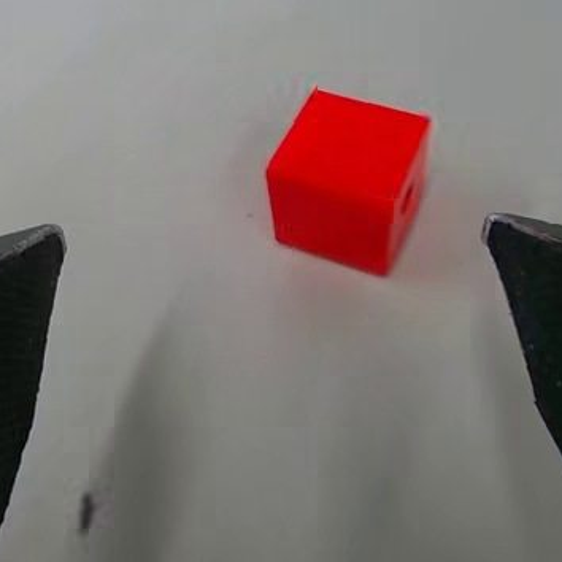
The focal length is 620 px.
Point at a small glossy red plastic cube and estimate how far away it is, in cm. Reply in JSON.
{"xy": [346, 177], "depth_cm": 12.8}
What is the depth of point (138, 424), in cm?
12.5
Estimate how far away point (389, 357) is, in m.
0.128
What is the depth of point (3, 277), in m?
0.077
